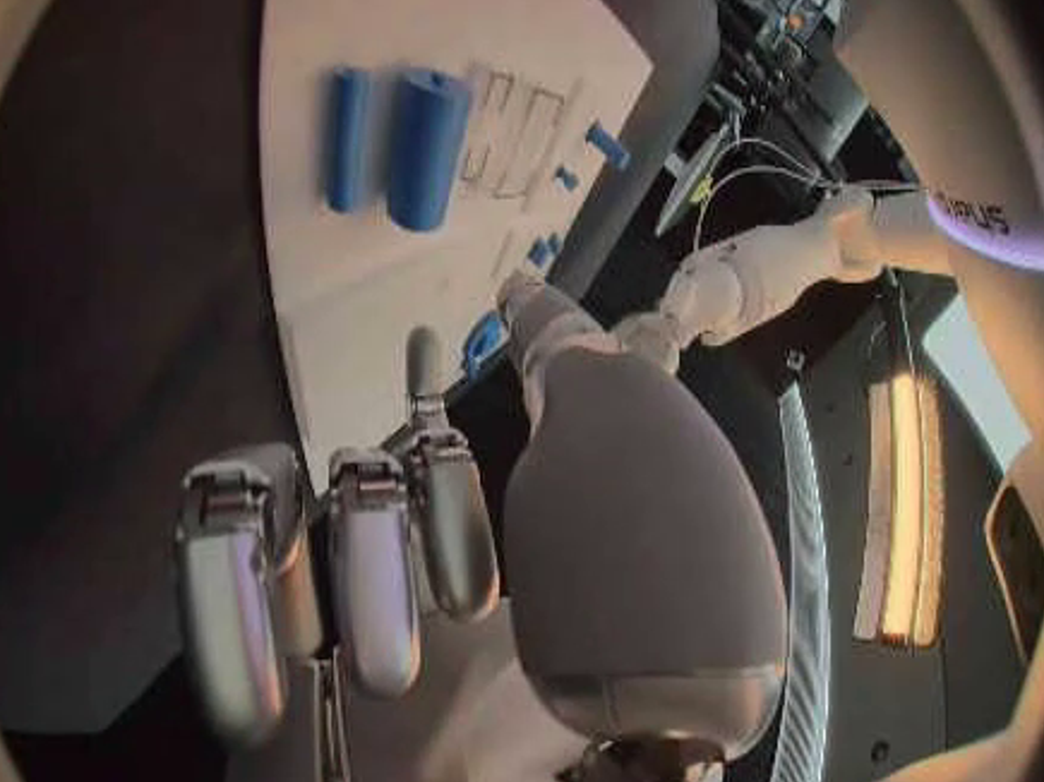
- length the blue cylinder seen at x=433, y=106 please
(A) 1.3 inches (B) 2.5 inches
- (B) 2.5 inches
